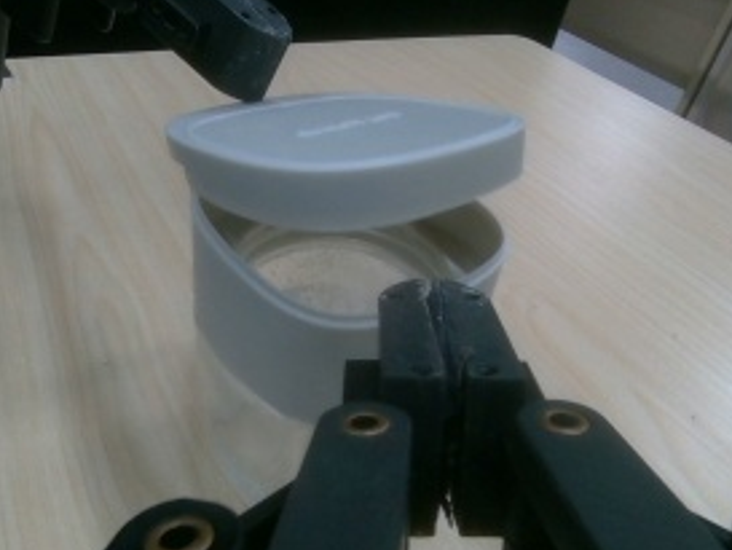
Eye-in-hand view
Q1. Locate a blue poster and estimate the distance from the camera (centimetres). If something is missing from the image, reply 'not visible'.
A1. not visible

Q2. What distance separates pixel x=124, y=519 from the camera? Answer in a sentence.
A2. The range from the camera to pixel x=124, y=519 is 18.5 centimetres.

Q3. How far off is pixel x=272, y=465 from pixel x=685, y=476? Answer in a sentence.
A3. Between pixel x=685, y=476 and pixel x=272, y=465, the distance is 16.1 centimetres.

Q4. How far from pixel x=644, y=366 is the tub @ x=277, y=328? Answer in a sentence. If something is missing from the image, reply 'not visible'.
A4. A straight line from the tub @ x=277, y=328 to pixel x=644, y=366 would be 21.3 centimetres long.

